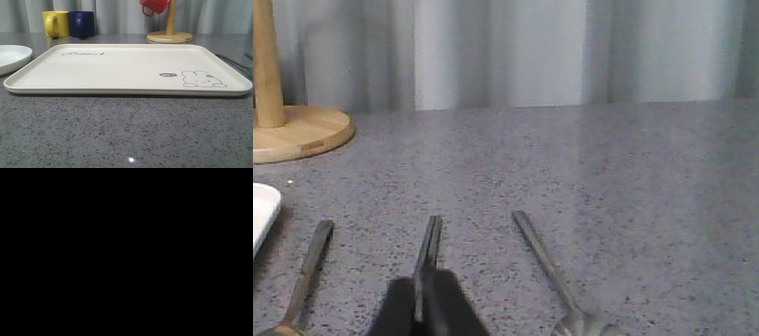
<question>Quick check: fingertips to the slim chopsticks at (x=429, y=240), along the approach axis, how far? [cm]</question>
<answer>24.4 cm</answer>
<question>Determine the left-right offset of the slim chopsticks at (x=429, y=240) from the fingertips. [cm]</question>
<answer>0.6 cm right</answer>
